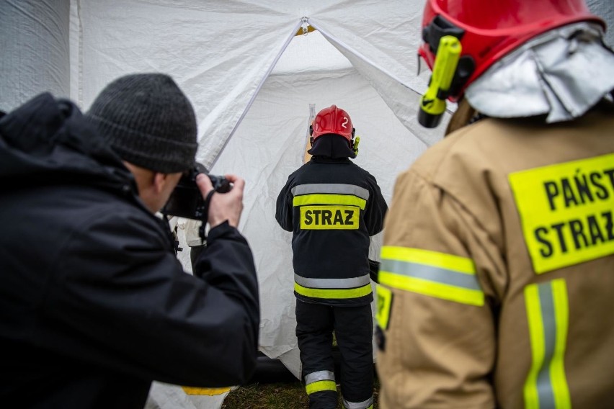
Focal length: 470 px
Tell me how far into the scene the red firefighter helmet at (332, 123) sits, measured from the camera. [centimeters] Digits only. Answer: 254.2
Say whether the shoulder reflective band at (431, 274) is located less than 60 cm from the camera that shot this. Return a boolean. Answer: False
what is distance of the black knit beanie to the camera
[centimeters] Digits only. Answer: 107.1
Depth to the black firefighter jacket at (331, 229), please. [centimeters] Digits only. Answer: 246.3
